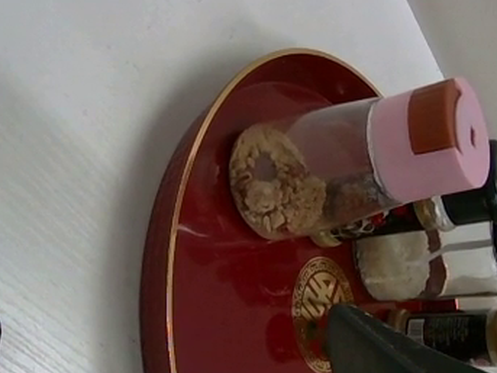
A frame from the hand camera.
Query: Would you say the small bottle at <319, 170> is left or right of the gripper?
Result: right
Query: Would you say the red round tray at <235, 304> is left or right of the gripper?
Result: right
Query: For this image, determine the depth of the small bottle at <319, 170>.
Result: 25.8 cm
Query: Quick check: fingertips to the red round tray at <235, 304>, along the approach axis, how far?
Result: 7.7 cm
